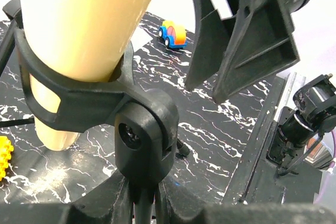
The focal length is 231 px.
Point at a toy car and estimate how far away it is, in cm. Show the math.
Pixel: (173, 35)
Endpoints: (172, 21), (172, 49)
Apparent span = 49 - 21 = 28 px
True span ≈ 8.4 cm
Distance = focal length × true span / apparent span = 231 × 8.4 / 28 = 69.3 cm
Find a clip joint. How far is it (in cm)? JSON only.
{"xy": [142, 141], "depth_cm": 8.2}
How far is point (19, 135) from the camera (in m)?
0.413
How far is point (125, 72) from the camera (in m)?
0.088
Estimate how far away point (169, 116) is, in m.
0.084
